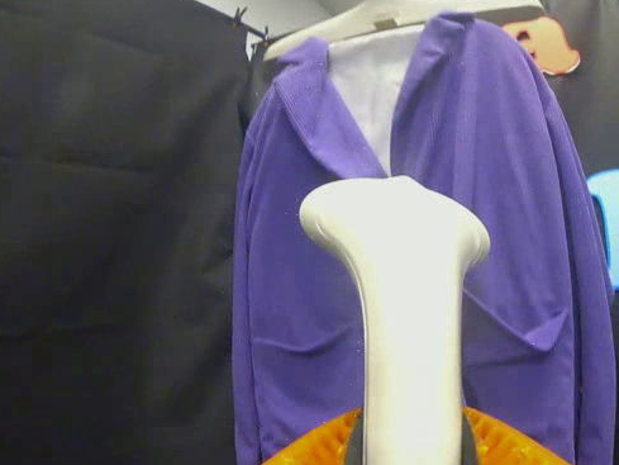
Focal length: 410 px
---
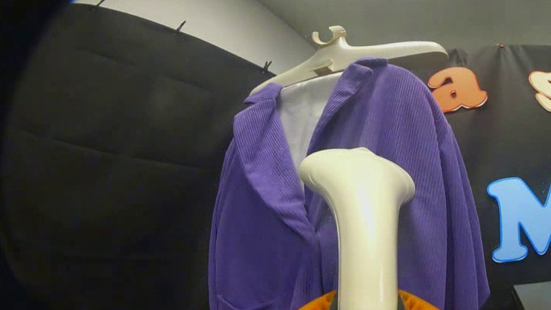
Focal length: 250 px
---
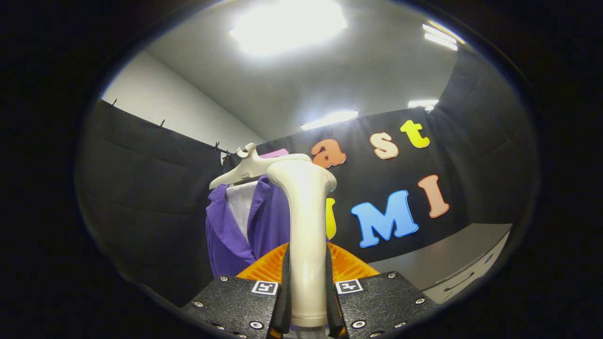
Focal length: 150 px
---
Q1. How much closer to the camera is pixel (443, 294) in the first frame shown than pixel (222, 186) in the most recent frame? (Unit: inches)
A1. 11.8

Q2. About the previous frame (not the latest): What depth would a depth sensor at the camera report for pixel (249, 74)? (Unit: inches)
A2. 50.9

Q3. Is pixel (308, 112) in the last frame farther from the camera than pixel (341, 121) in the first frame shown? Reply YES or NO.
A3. YES.

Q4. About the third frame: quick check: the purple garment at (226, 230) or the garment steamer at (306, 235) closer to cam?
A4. garment steamer

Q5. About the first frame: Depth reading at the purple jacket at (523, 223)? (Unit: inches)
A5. 12.6

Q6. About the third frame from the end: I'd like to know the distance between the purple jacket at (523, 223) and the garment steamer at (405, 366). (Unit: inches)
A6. 10.2

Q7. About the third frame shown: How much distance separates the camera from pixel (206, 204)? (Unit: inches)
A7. 35.4

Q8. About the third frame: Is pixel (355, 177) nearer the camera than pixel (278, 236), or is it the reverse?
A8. pixel (278, 236)

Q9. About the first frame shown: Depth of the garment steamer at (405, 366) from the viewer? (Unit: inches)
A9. 4.7

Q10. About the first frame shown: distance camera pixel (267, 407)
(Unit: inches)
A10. 15.7

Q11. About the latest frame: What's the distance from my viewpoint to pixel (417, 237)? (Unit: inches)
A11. 24.5

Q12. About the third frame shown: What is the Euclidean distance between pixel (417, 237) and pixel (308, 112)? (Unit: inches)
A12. 98.0

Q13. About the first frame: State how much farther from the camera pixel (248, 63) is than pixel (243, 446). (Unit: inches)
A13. 33.3

